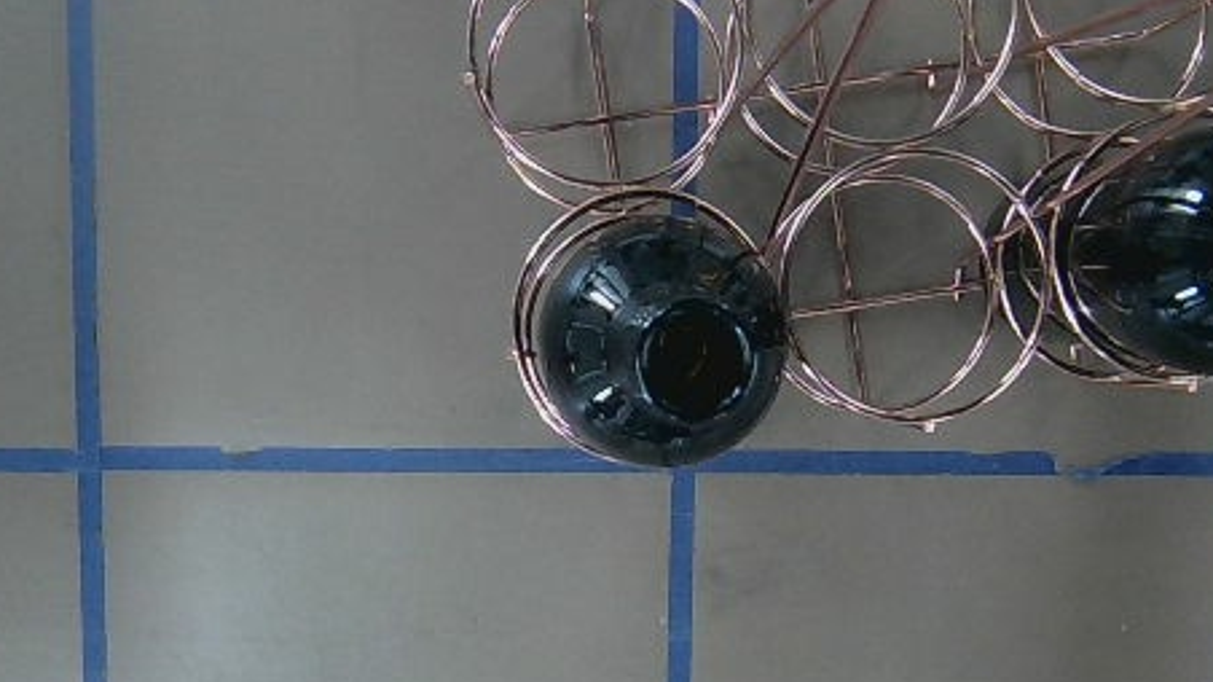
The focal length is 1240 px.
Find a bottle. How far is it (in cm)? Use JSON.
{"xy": [664, 323], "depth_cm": 25.2}
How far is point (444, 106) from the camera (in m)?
0.494
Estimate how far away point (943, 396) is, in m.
0.489
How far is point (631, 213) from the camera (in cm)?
41.3
